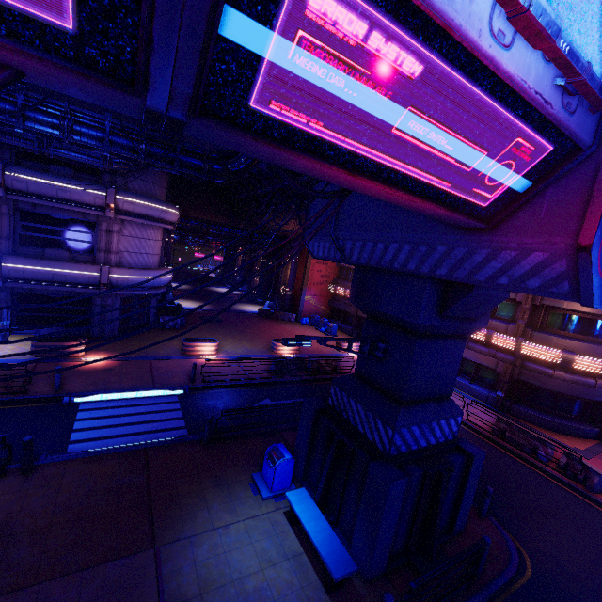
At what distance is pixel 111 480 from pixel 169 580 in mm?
3647

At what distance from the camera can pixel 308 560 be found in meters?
7.52

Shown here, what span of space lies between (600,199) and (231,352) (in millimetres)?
19800

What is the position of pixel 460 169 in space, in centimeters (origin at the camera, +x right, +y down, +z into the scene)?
(202, -166, 382)

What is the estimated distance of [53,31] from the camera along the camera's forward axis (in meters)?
1.99

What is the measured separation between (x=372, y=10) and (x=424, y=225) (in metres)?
4.37

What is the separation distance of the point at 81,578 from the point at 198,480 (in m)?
3.40

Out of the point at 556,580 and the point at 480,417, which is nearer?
the point at 556,580

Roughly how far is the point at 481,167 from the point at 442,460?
764cm

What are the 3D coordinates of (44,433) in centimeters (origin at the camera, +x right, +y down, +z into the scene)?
(-896, 462, 1052)

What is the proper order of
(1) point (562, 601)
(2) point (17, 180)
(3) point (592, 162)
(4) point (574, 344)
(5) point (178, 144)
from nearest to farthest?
1. (3) point (592, 162)
2. (1) point (562, 601)
3. (5) point (178, 144)
4. (2) point (17, 180)
5. (4) point (574, 344)

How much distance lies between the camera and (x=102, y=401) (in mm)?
12977

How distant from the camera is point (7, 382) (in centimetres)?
1280

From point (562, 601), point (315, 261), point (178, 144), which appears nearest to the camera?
point (562, 601)

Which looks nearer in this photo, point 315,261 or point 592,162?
point 592,162

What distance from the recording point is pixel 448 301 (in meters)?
7.23

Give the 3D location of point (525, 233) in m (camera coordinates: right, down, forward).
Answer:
(3.39, -1.02, 4.55)

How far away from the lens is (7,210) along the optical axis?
16094 mm

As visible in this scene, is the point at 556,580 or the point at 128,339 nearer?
the point at 556,580

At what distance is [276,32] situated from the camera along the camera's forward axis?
7.38 ft

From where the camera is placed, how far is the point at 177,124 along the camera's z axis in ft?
8.66

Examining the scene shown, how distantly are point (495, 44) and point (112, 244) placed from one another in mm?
21095

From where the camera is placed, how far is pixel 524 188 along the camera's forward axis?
14.5 feet
